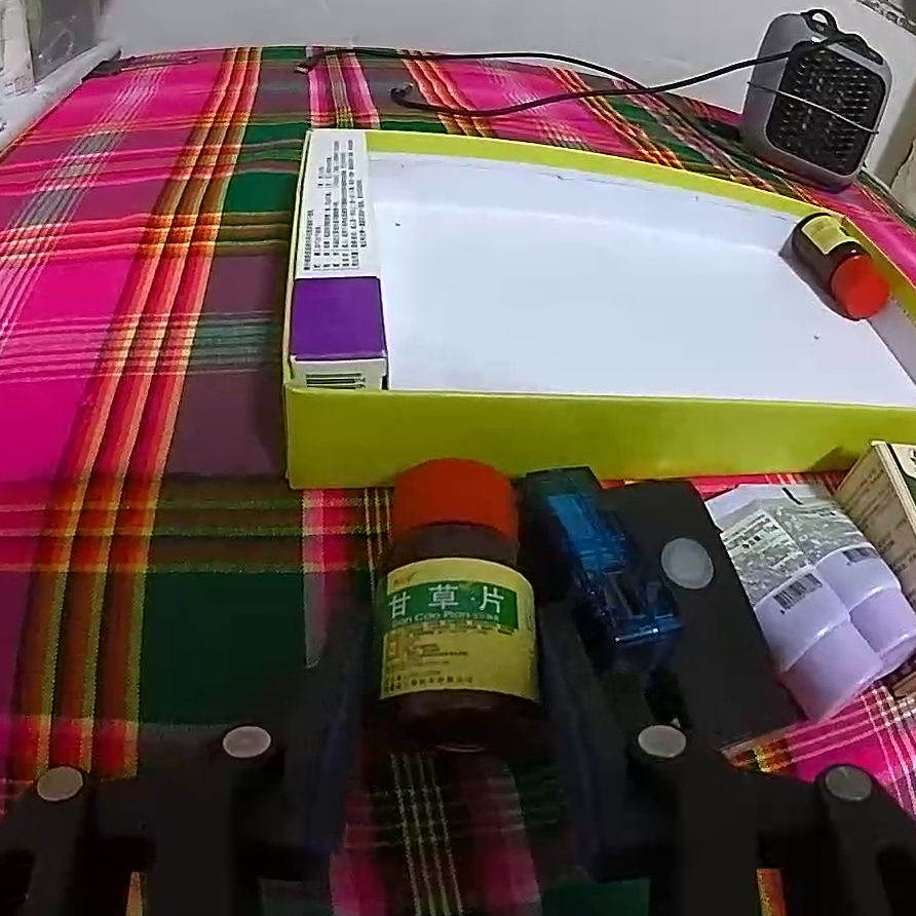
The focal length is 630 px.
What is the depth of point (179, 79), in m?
0.364
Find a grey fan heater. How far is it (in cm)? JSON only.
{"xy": [810, 117], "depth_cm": 38.7}
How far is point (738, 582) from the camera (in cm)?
13.0
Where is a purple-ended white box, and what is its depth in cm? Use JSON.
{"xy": [337, 321], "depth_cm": 13.9}
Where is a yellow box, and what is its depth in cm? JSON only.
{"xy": [348, 436], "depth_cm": 14.2}
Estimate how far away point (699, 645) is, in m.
0.119
